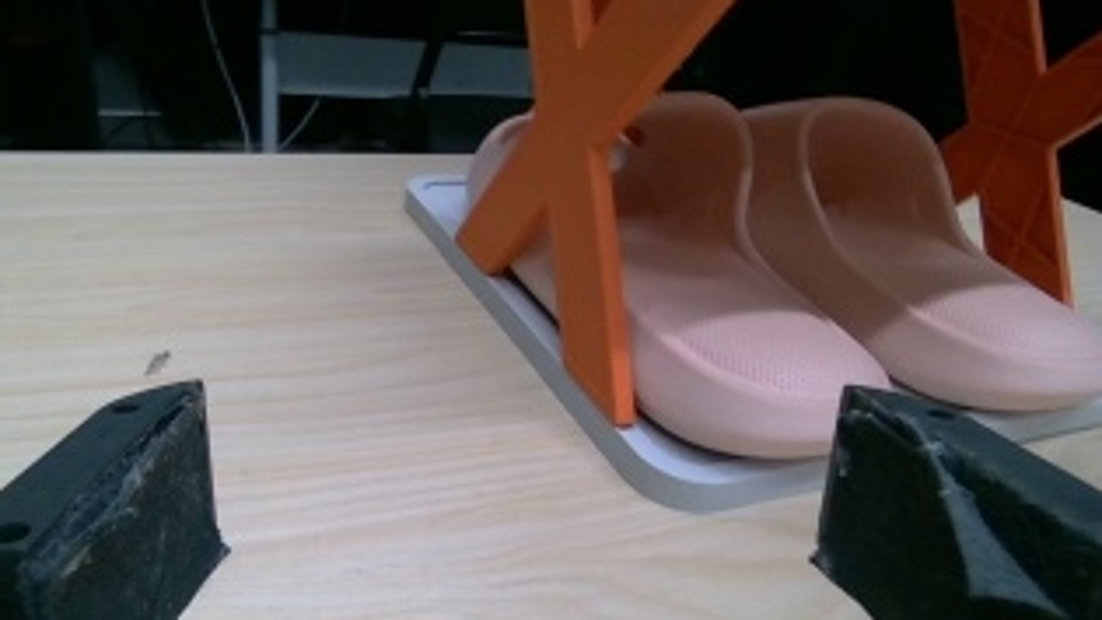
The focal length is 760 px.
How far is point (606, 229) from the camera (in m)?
0.246
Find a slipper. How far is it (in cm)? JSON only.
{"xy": [970, 338], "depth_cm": 27.4}
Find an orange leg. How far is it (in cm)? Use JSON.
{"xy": [1033, 106], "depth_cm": 33.3}
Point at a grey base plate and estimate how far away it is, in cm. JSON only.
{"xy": [697, 481], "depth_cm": 23.3}
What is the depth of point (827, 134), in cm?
34.5
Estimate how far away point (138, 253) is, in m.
0.332
